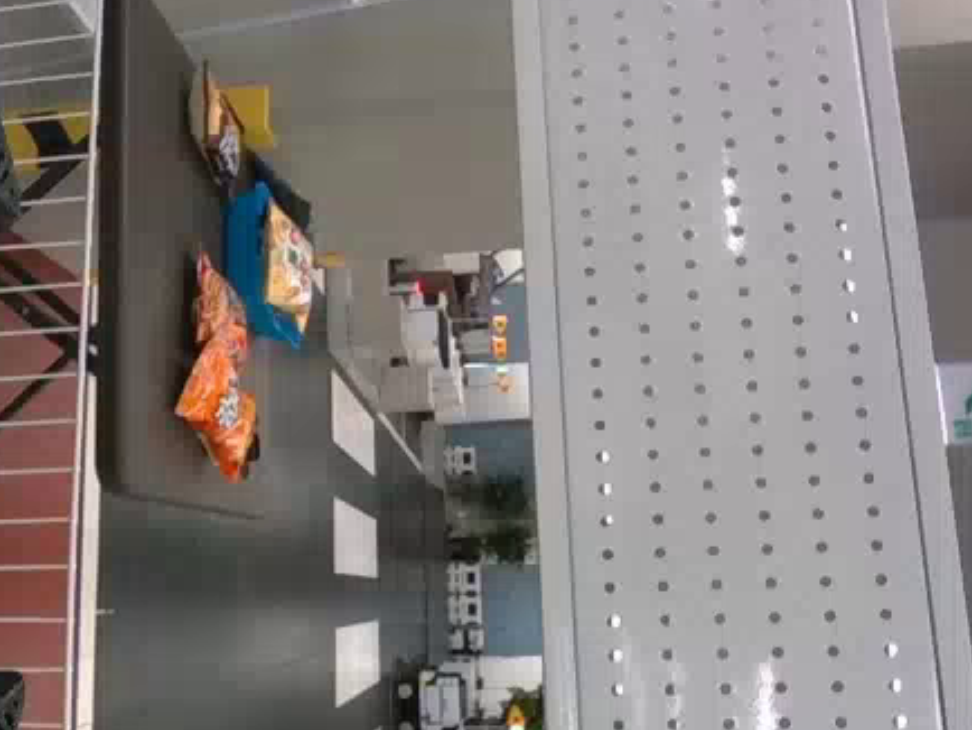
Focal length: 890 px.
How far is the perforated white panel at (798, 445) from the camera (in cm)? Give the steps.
Actual span ≈ 19.1 cm
Edges: (536, 460), (941, 438)
Span in pixels = √((941 - 536)² + (460 - 438)²) = 406 px
Distance from the camera = focal length · actual span / span in pixels = 890 · 19.1 / 406 = 41.9 cm
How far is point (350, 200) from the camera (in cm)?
214.1
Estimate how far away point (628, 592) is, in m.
0.42
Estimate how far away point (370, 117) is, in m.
1.83
